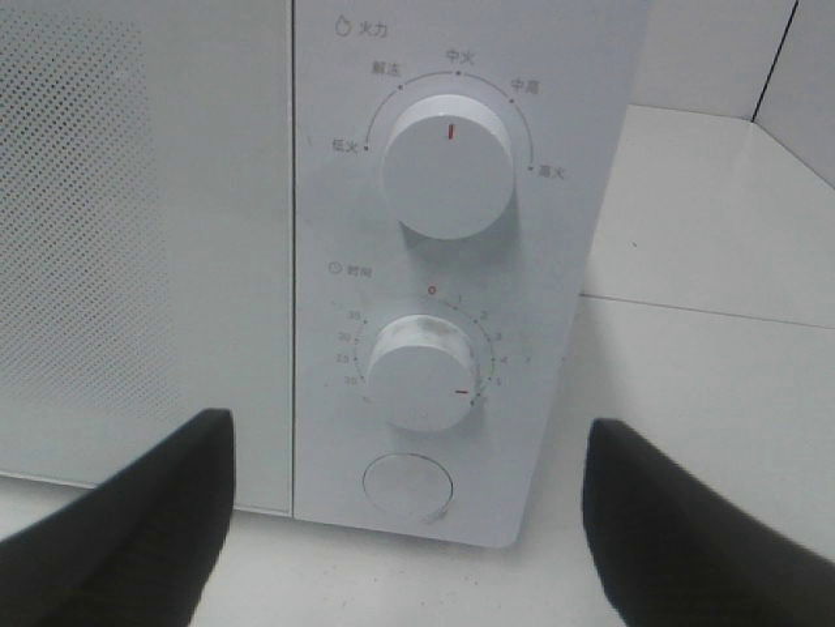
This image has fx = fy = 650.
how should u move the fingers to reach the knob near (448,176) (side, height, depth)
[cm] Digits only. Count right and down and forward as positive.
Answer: 1.0, -3.7, 7.7
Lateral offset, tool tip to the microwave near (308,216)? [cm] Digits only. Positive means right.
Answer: -3.3
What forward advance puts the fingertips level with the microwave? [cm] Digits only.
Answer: 9.9
